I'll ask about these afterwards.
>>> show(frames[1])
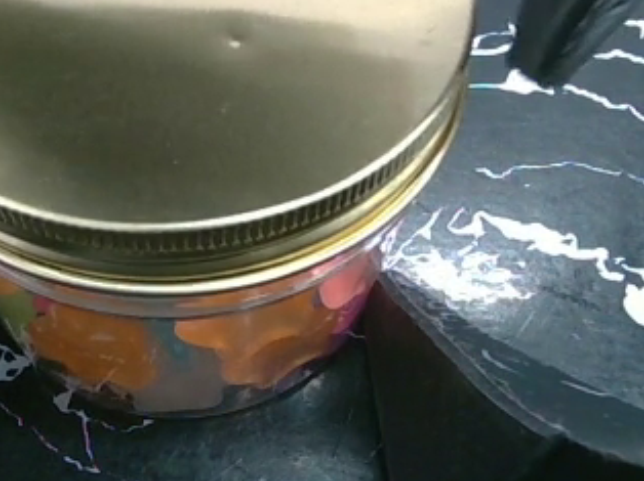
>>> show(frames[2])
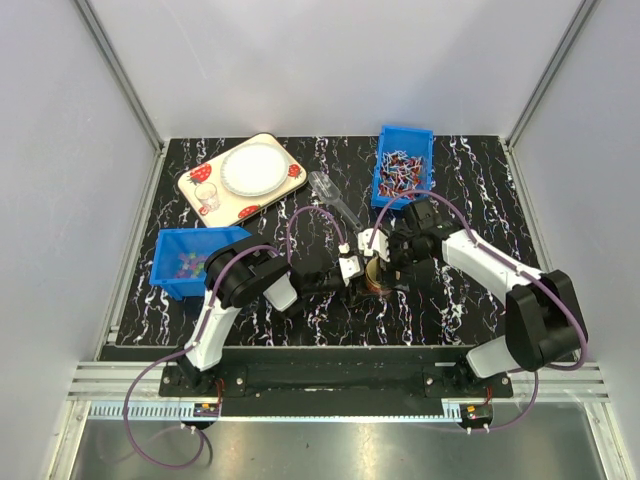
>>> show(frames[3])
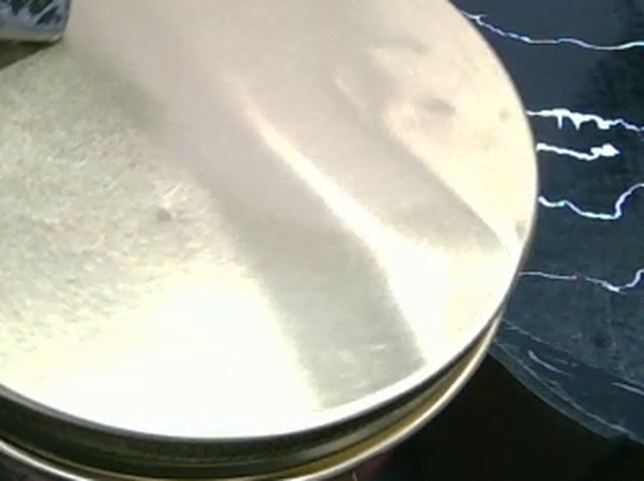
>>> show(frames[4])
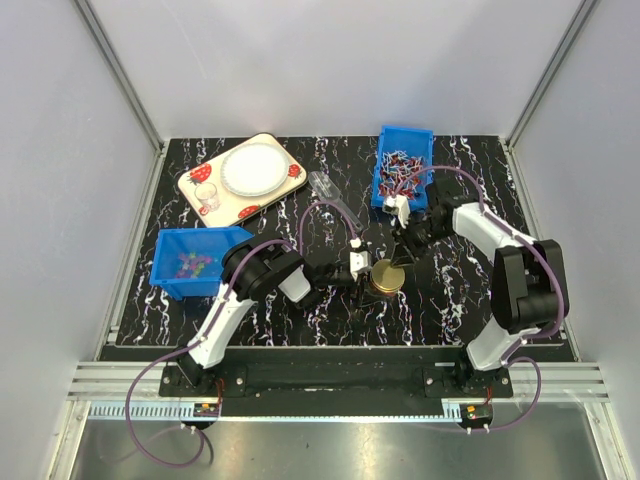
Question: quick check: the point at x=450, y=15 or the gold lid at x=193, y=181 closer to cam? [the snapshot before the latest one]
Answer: The gold lid at x=193, y=181

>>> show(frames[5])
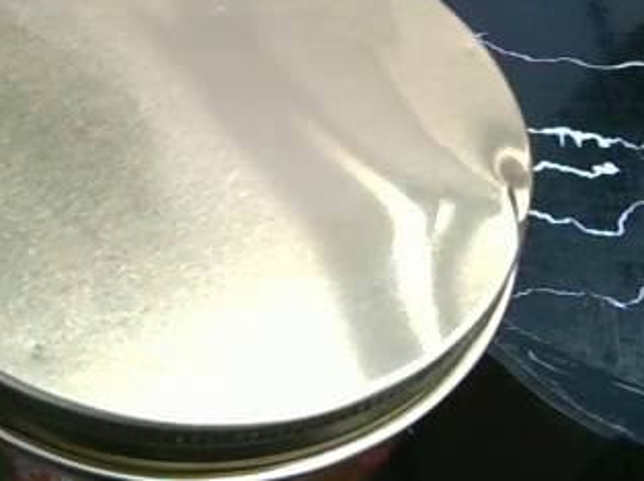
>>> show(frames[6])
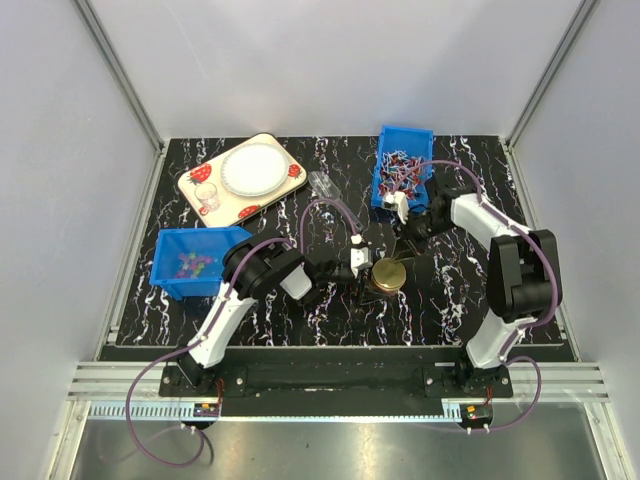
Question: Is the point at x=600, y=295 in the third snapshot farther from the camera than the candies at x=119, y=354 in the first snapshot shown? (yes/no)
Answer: Yes

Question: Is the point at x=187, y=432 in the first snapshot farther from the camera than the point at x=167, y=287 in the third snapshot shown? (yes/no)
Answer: Yes

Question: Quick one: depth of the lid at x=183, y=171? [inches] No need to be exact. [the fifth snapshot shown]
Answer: 4 in

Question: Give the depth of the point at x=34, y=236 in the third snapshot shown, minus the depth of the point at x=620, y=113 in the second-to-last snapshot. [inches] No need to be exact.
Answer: -5 in

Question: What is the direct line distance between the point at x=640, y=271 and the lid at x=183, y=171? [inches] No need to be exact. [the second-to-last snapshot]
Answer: 5 in

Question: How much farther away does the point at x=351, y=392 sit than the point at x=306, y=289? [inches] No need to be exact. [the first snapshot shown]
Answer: 2 in

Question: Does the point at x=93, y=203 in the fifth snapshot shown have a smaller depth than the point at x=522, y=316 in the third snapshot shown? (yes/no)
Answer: Yes

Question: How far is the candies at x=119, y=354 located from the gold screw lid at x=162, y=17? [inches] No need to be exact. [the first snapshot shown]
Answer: 2 in

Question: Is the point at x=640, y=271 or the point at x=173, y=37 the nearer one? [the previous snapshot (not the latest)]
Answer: The point at x=173, y=37

